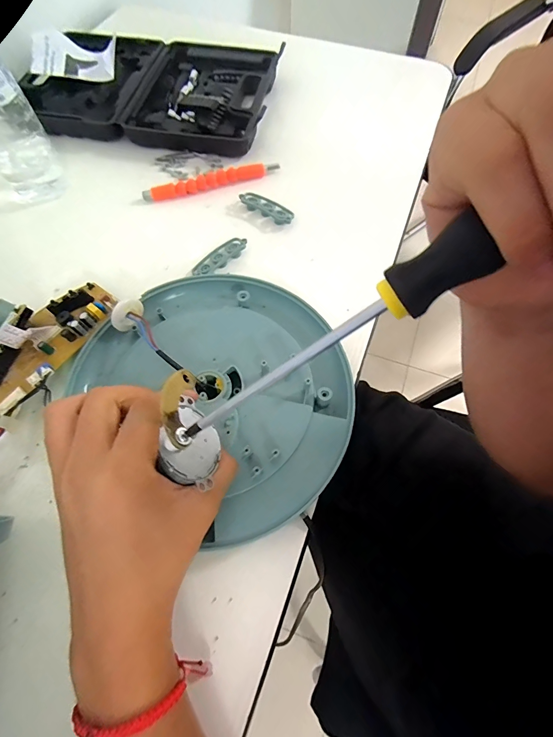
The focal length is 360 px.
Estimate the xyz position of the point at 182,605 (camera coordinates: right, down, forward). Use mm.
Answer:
(-68, 170, 260)

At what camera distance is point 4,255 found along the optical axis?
408 millimetres

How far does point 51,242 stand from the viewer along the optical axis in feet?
1.372

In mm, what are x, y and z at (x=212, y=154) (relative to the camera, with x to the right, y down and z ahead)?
(-83, -277, 467)

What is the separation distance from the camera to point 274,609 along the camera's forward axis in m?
0.265

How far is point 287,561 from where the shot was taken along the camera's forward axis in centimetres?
27.7

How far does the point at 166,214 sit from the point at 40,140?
172mm

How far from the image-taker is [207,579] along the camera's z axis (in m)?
0.270

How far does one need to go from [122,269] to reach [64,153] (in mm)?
209

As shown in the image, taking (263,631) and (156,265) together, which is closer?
(263,631)

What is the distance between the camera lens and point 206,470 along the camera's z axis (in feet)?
0.758

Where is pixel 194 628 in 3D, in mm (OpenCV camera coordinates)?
(-58, 184, 256)

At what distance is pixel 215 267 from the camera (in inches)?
15.33

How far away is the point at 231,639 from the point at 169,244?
374 mm

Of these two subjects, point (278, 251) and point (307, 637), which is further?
point (307, 637)

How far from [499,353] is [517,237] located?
0.111 meters

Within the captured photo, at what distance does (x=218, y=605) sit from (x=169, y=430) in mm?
155

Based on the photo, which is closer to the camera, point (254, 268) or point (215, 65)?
point (254, 268)

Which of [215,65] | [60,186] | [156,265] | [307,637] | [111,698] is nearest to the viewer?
[111,698]

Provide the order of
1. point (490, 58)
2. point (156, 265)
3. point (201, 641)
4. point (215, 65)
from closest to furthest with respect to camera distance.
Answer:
point (201, 641) < point (156, 265) < point (215, 65) < point (490, 58)

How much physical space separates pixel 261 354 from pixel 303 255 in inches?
5.66

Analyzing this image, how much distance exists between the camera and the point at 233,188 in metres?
0.443

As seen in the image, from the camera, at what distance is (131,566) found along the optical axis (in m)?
0.189
